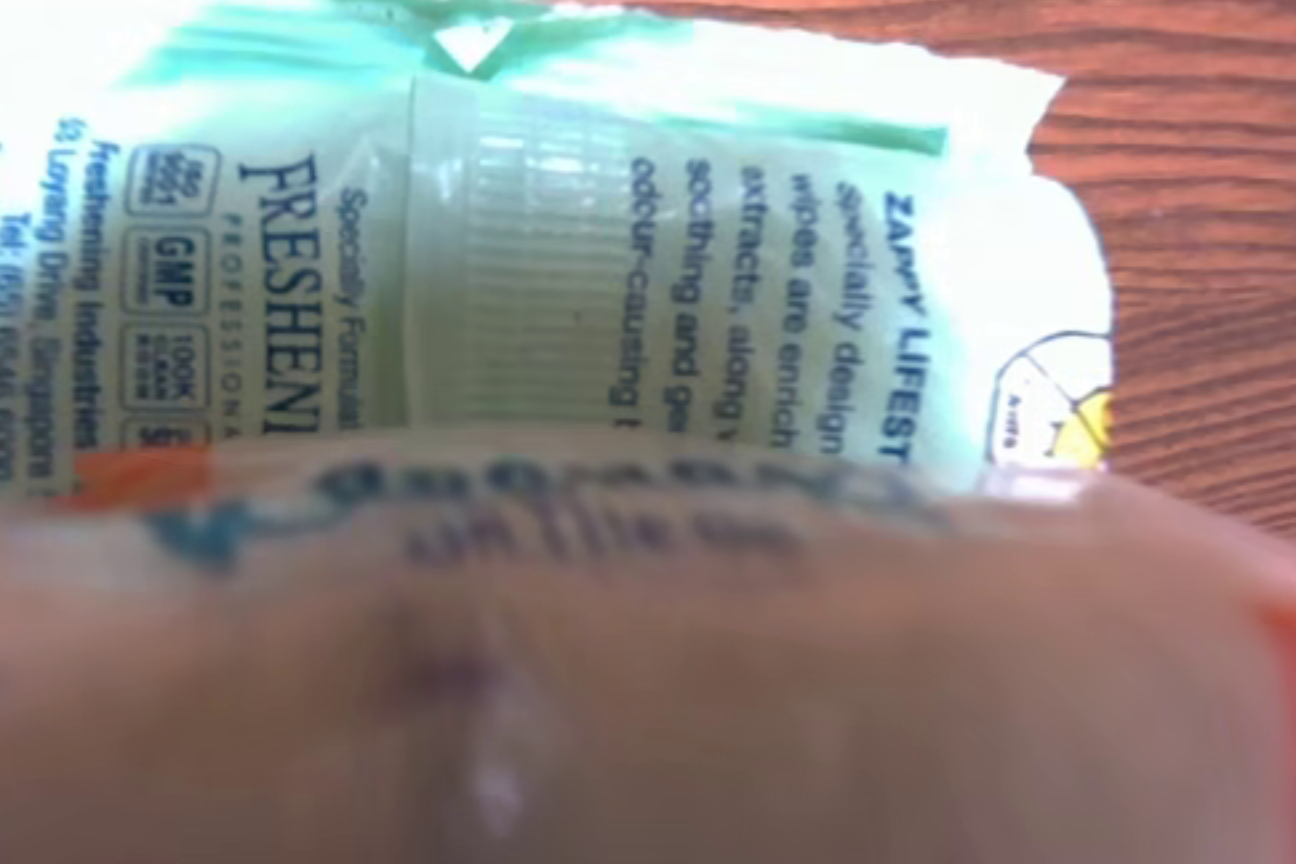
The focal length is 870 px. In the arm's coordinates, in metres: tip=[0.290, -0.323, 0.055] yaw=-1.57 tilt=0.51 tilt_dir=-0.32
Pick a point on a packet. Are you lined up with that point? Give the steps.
Packet: pixel (158, 89)
Where the gripper would land: (459, 620)
Gap right in the image ≈ -0.043 m
Gap up in the image ≈ 0.075 m
Image right, in the arm's axes = (cos(yaw), sin(yaw)) = (cos(-1.57), sin(-1.57)) = (0.001, -1.000)
Image up, in the arm's axes = (-sin(yaw), cos(yaw)) = (1.000, 0.001)
Move = gap right · image right + gap up · image up = -0.043 · (0.001, -1.000) + 0.075 · (1.000, 0.001) = (0.075, 0.043) m
Target = tip + move = (0.290, -0.323) + (0.075, 0.043) = (0.365, -0.280) m
Distance to move = √(0.075² + 0.043²) = 0.086 m
Lined up (within 0.02 m)? 0.086 ≥ 0.02, so no
